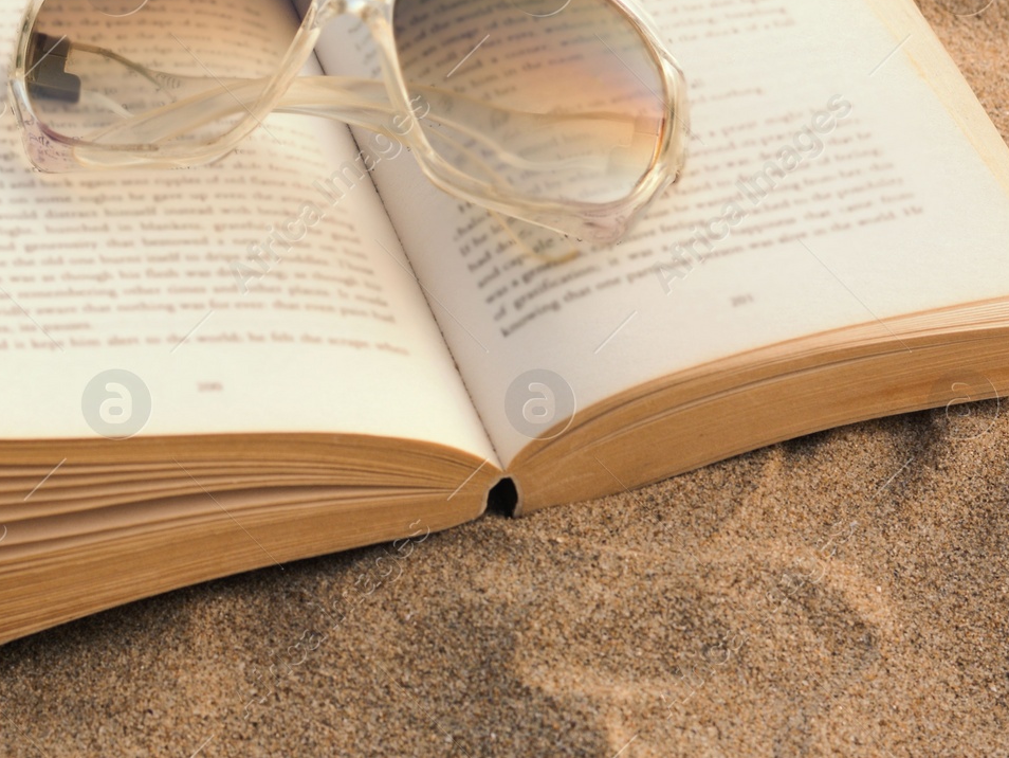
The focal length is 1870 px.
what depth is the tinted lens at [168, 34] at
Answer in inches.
About 14.6 in
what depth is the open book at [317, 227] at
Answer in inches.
About 14.3 in
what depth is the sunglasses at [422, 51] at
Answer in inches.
About 14.5 in
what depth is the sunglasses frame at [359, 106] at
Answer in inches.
About 14.5 in
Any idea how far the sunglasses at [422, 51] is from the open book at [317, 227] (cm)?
About 4.0 cm
